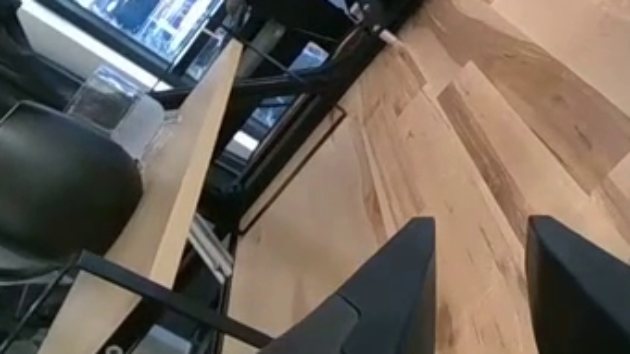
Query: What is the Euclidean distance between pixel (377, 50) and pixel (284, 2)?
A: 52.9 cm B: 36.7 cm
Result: B
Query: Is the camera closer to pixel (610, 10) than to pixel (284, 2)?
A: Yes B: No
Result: A
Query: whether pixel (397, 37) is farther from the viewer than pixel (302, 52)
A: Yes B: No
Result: B
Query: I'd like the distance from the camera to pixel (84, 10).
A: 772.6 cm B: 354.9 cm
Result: B
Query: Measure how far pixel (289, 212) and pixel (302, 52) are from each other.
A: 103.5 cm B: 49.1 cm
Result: B
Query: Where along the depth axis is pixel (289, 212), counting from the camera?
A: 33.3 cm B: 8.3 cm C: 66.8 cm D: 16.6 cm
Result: C
